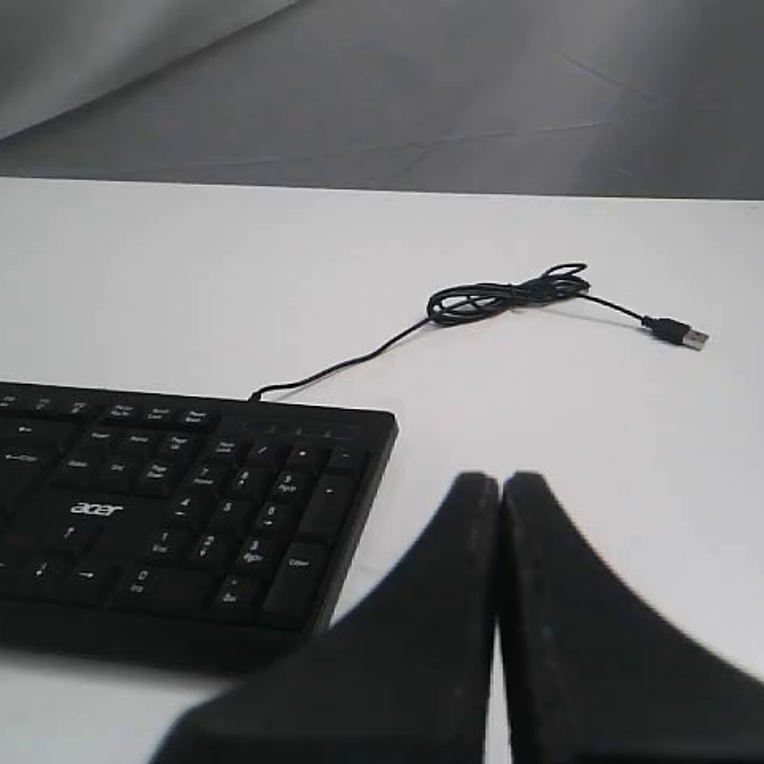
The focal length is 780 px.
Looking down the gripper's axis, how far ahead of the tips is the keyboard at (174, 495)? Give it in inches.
roughly 8.1 inches
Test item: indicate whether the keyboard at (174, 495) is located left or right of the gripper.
left
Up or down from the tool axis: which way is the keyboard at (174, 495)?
down
